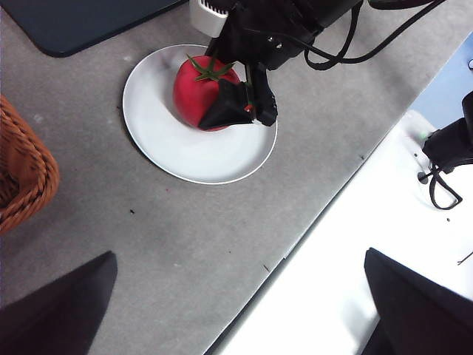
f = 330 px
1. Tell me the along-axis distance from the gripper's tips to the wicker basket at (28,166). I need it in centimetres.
16.5 centimetres
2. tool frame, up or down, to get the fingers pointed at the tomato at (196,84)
up
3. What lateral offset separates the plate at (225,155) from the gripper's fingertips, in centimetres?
2.1 centimetres left
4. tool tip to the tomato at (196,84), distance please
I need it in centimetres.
26.5 centimetres
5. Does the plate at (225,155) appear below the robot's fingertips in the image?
no
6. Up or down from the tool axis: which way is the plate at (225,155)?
down
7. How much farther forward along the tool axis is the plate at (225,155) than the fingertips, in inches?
11.2 inches
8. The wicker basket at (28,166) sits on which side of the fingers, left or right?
left
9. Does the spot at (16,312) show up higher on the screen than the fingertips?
no
